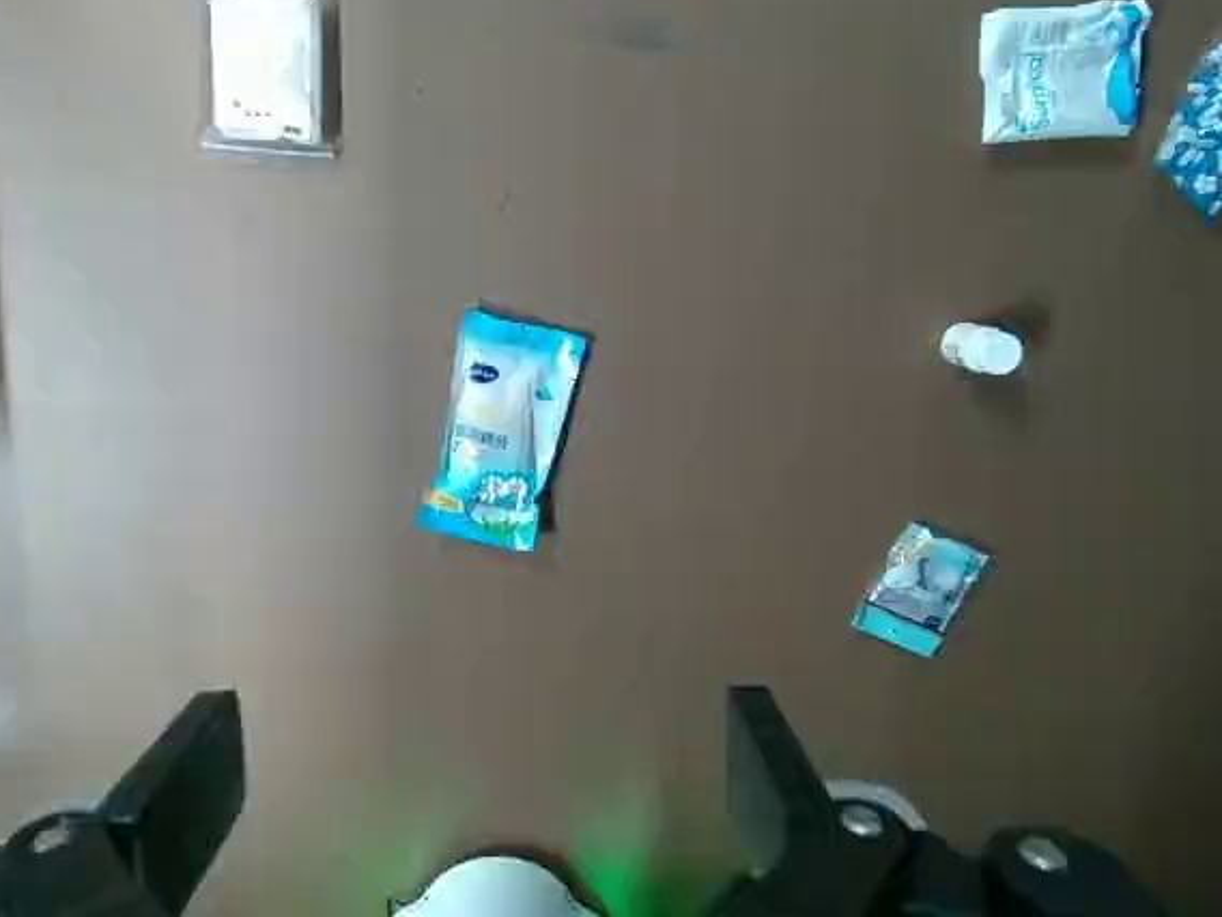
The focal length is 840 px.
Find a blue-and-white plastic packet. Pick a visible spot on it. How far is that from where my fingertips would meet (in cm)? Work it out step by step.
Where the fingertips would meet: at (490, 696), depth ~ 15.6 cm
Blue-and-white plastic packet: at (1057, 65), depth ~ 58.3 cm
Ahead = object depth - fingertip depth = 58.3 - 15.6 = 42.7 cm
Right of the fingertips ~ 37.6 cm
Down from the fingertips ~ -29.3 cm
Total distance = sqrt(ahead**2 + right**2 + down**2) = sqrt(42.7**2 + 37.6**2 + (-29.3)**2) = 64.0 cm
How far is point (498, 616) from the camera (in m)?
0.68
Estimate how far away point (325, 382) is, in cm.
64.1
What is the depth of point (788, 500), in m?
0.66
